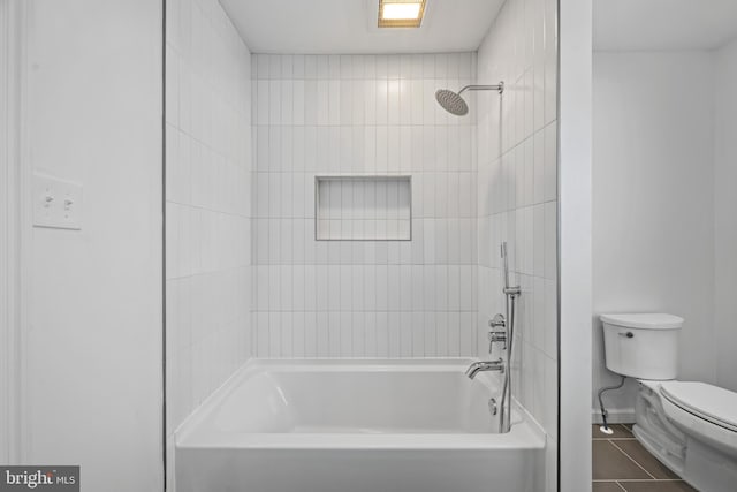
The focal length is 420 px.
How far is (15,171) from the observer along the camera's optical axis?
32.7 inches

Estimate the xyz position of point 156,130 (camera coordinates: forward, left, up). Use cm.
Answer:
(142, 72, 39)

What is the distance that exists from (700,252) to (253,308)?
2.90m

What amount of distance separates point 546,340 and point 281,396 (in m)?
1.53

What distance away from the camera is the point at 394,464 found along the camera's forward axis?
150 cm

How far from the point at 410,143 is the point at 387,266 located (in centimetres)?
76

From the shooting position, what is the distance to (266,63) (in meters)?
2.54

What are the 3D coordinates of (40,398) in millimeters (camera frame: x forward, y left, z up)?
(904, 706, -328)

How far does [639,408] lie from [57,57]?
3.28 metres

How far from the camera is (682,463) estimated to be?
217cm

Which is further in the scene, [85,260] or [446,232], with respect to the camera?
[446,232]

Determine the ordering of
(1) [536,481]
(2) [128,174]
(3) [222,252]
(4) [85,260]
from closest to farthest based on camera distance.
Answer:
(4) [85,260]
(2) [128,174]
(1) [536,481]
(3) [222,252]

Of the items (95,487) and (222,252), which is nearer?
(95,487)

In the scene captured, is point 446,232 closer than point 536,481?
No

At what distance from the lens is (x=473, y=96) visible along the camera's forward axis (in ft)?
8.29

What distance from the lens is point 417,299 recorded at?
2539mm

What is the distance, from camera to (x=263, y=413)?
7.25 feet

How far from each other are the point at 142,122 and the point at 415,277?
1.67m

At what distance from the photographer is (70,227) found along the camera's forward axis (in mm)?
984

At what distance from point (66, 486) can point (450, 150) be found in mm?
2266

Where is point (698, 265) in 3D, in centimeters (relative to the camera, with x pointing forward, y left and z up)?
(275, -216, -13)

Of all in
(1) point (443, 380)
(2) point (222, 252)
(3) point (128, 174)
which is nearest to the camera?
(3) point (128, 174)

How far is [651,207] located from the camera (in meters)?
2.78
